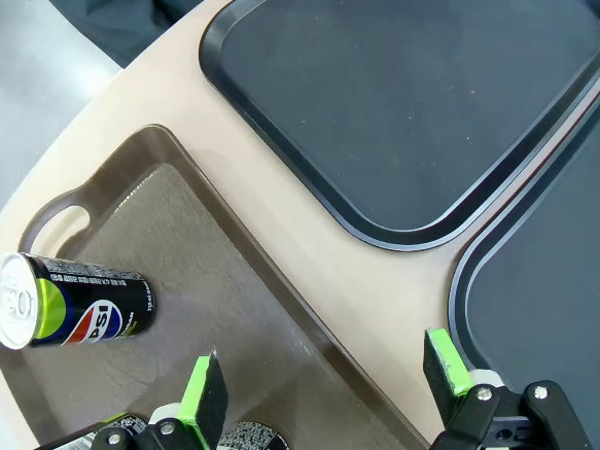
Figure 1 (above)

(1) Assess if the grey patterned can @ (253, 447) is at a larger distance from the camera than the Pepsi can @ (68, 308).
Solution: Yes
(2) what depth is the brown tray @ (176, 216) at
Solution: 26.7 cm
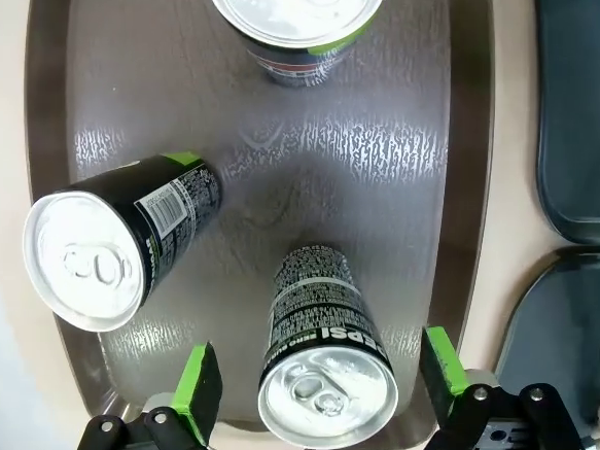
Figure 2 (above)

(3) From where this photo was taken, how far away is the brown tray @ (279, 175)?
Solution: 22.2 cm
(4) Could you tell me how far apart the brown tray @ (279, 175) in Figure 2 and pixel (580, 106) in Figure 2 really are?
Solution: 22.3 cm
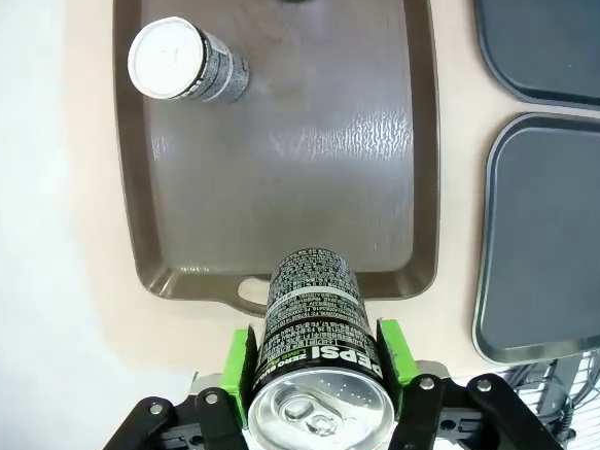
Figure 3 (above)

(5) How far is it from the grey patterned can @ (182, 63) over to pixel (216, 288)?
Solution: 22.2 cm
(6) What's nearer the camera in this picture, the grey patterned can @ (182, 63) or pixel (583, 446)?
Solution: The grey patterned can @ (182, 63)
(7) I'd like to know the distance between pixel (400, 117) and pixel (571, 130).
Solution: 18.0 cm
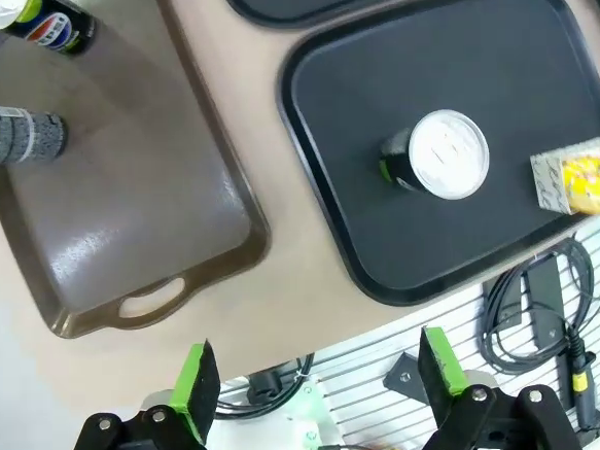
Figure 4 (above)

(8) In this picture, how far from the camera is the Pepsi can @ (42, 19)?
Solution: 22.5 cm
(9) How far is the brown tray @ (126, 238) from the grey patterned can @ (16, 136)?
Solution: 15.0 cm
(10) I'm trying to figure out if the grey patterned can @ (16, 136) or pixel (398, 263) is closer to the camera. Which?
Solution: The grey patterned can @ (16, 136)
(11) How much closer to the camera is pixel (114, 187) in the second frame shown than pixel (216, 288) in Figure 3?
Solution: 23.8 cm
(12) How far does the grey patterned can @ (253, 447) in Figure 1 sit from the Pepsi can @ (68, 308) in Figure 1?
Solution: 13.7 cm
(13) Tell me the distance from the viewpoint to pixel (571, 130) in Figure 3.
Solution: 29.0 cm
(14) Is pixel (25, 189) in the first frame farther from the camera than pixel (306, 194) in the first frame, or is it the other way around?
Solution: Pixel (25, 189) in the first frame
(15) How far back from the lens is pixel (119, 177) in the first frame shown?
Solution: 27.5 cm
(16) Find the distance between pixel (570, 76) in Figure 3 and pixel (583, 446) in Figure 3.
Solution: 82.9 cm
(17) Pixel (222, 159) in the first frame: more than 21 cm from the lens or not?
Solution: Yes
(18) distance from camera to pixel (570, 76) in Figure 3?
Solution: 27.6 cm
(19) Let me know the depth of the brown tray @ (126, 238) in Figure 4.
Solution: 34.6 cm
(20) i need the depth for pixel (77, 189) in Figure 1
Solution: 26.6 cm
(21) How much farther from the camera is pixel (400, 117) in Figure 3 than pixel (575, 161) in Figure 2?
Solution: 9.3 cm
